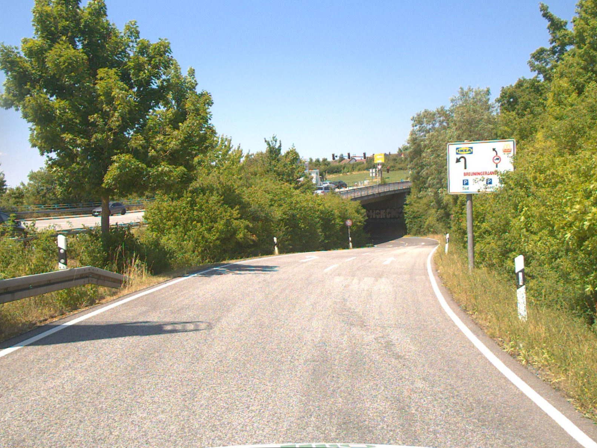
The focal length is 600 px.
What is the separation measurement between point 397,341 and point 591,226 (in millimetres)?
3006

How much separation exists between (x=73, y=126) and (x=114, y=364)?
10.3m

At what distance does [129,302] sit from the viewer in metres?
10.4

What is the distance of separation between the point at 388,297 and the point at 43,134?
985cm

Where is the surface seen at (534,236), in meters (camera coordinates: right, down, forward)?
(4.90, 0.25, 12.55)

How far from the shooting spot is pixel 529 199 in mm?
13730

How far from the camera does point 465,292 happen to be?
12095mm

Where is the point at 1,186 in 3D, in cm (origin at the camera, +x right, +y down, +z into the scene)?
(-2937, -350, 5940)

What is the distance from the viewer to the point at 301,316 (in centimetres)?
944

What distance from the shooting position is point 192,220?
82.8 ft

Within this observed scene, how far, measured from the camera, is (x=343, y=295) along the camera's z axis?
12304 millimetres

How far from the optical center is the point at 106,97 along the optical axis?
14.7 m

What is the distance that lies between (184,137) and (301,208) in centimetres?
2183

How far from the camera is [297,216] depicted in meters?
37.9

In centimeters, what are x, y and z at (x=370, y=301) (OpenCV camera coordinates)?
(136, 140, 1142)

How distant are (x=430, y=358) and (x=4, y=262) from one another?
8.04m

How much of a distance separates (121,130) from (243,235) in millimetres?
10478

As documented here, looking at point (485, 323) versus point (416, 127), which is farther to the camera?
point (416, 127)

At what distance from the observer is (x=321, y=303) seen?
11.0 metres

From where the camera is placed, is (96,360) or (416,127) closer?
(96,360)

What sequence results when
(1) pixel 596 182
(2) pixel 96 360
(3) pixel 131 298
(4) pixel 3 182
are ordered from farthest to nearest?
(4) pixel 3 182 > (3) pixel 131 298 > (1) pixel 596 182 > (2) pixel 96 360

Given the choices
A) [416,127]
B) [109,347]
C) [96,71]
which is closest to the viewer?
[109,347]

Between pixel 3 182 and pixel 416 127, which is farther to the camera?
pixel 3 182
